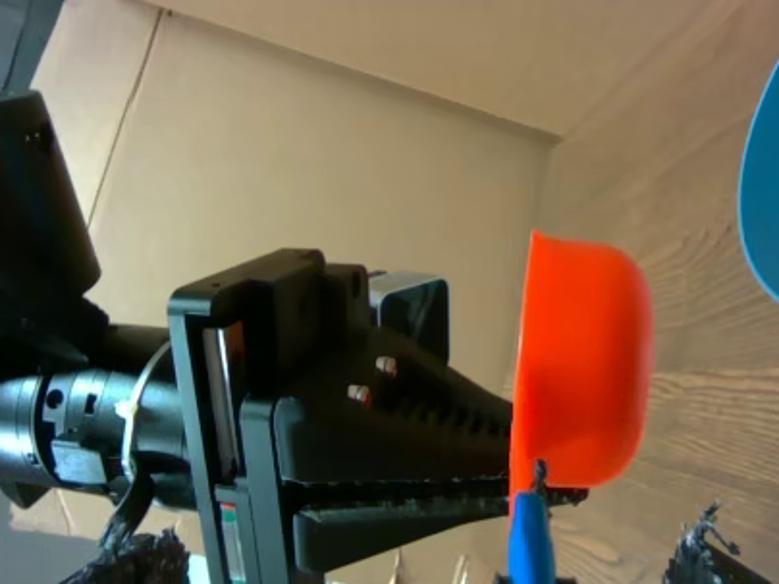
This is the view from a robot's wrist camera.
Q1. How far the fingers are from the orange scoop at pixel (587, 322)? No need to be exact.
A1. About 5cm

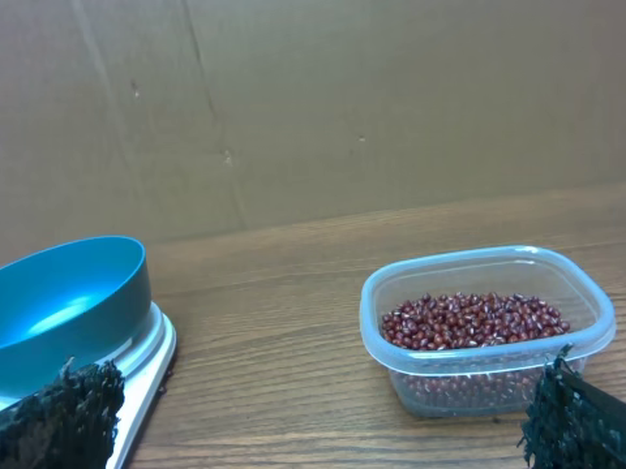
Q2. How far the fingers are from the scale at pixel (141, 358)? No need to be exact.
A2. About 31cm

